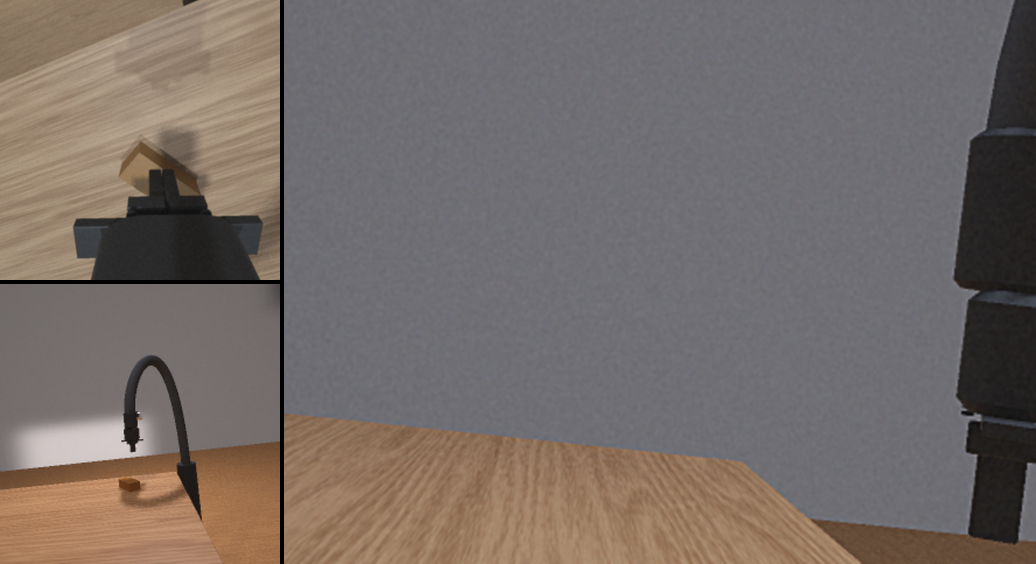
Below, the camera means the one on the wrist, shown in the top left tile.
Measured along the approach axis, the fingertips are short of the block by 92 millimeters.
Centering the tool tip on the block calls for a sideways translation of 8 millimeters to the left.
